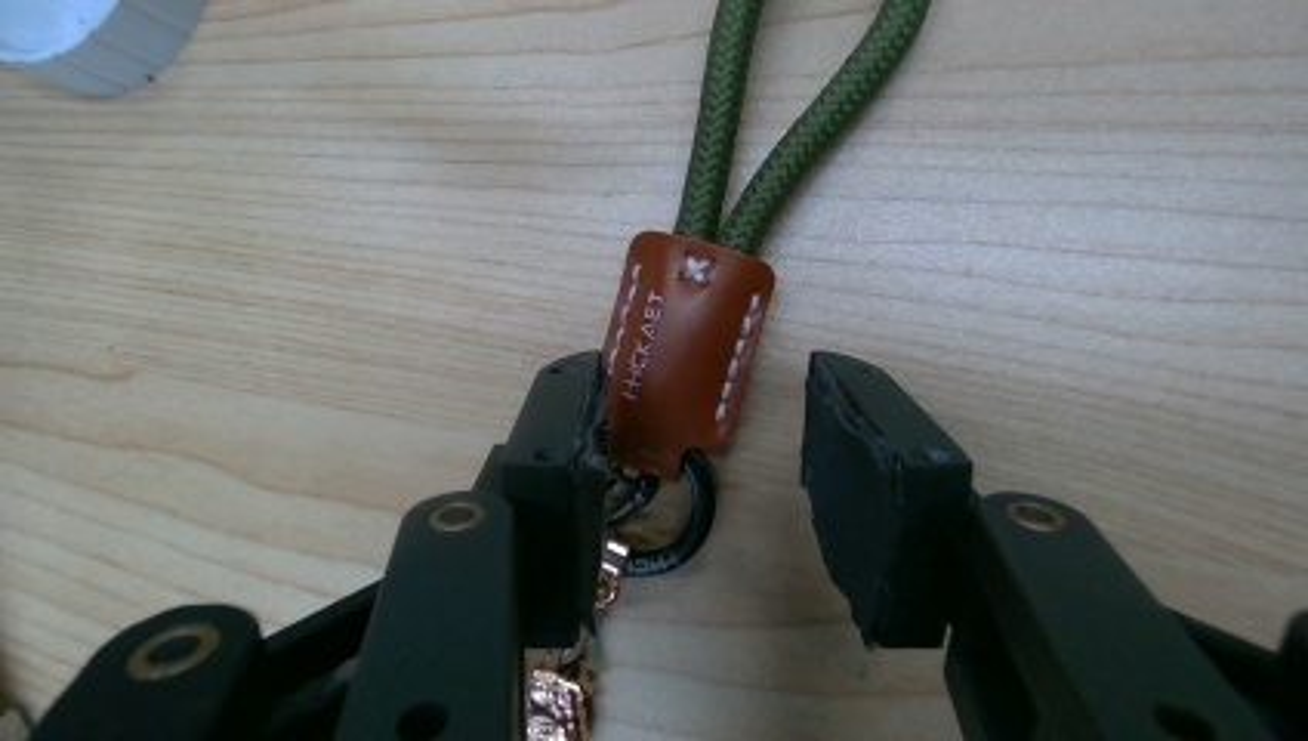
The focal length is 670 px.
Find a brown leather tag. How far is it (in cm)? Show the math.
Pixel: (695, 285)
Opposite edges: (645, 472), (708, 246)
Size in the image = sqrt((708 - 645)^2 + (472 - 246)^2) = 235 px
Actual size ≈ 3.8 cm
Depth = focal length * actual size / size in the image = 670 * 3.8 / 235 = 10.8 cm
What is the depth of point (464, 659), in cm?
5.2
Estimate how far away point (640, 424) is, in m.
0.109
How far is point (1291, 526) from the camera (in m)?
0.098
